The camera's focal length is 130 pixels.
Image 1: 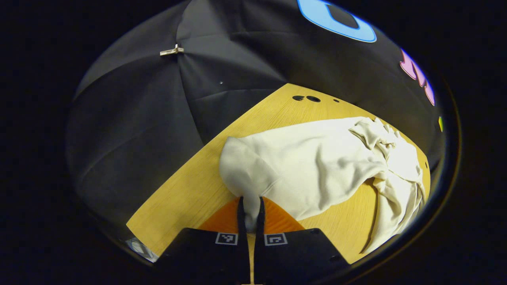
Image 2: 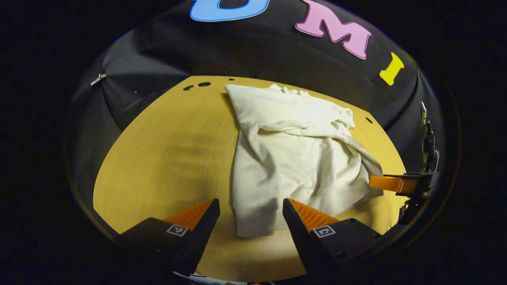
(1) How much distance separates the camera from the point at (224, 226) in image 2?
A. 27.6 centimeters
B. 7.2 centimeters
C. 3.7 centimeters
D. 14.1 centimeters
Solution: D.
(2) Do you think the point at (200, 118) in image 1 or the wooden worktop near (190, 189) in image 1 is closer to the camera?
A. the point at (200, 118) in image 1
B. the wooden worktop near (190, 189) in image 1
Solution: B.
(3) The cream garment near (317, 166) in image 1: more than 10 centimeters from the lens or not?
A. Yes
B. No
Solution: A.
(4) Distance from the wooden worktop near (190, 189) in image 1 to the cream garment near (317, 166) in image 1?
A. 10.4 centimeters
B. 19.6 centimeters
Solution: B.
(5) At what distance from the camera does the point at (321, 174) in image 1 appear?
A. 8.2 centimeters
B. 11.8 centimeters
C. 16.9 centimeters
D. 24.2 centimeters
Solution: C.
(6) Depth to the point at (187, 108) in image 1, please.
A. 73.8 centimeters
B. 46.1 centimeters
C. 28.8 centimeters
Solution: B.
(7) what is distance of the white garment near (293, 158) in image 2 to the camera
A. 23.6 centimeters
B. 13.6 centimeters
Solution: A.
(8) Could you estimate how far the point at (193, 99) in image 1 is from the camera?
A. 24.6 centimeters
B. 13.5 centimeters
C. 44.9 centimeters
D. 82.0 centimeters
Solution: C.
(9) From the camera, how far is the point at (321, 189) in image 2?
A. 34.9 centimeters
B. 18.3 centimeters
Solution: B.
